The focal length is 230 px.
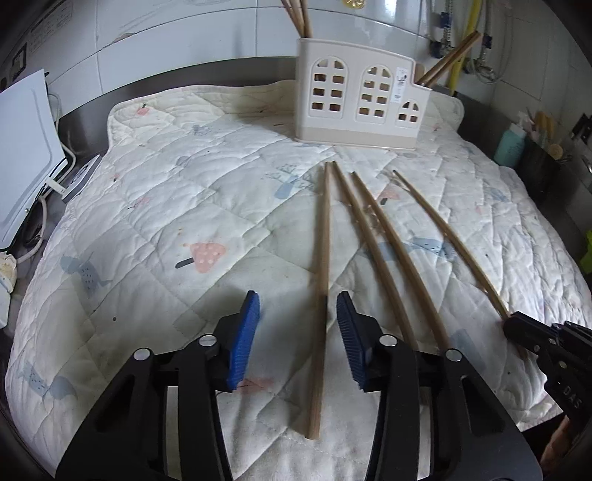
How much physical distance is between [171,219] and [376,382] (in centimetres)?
18.7

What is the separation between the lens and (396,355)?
66 millimetres

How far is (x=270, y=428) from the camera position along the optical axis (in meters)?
0.082

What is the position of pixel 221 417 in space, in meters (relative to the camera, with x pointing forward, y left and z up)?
(0.083, 0.039, -0.090)

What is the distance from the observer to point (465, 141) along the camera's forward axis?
0.408m

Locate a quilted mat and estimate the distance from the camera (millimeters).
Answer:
(167, 192), 200 millimeters

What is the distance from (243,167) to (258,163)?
18 mm

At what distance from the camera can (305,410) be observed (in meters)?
0.090

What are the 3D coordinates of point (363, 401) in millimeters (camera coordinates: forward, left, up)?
(93, -34, -85)

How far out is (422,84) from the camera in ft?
0.758

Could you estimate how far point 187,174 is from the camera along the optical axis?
22.3 centimetres

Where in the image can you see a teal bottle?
[511,144]

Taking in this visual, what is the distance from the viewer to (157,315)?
118 millimetres

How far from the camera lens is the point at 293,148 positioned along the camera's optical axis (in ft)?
0.885

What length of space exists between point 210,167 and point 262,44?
277mm

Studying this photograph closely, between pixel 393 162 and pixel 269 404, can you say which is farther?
pixel 393 162

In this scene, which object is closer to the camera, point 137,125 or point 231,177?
point 231,177

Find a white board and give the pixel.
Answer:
(26,167)

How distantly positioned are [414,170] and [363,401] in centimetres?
26.4

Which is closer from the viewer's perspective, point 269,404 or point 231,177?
point 269,404
